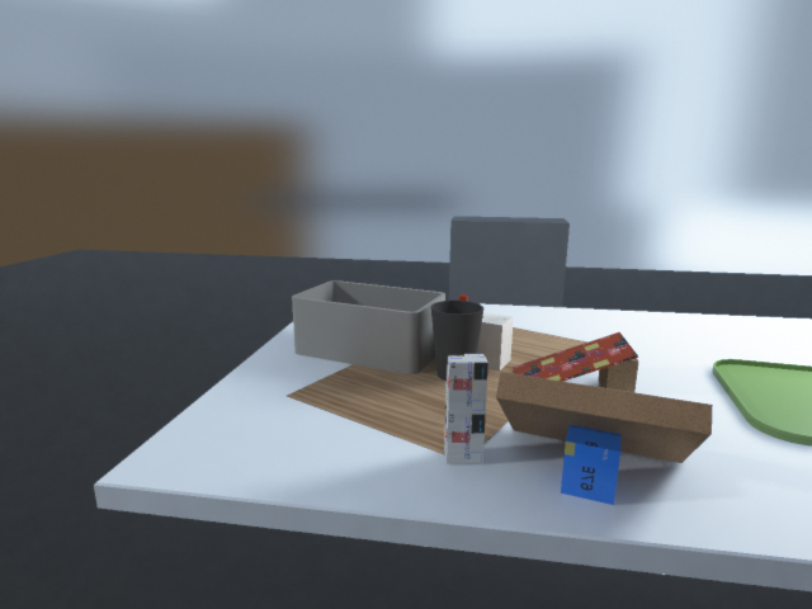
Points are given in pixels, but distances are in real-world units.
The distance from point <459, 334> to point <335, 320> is 19 centimetres.
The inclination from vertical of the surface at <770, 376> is 90 deg.
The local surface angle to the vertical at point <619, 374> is 0 deg.
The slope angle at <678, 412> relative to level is 51 deg.
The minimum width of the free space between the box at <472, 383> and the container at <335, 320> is 20 centimetres.
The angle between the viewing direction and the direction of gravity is 74 deg.
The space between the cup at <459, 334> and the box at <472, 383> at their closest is 16 centimetres.
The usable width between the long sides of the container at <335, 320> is 12 centimetres.
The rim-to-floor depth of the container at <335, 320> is 8 centimetres.
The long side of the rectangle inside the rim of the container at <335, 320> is 20 centimetres.
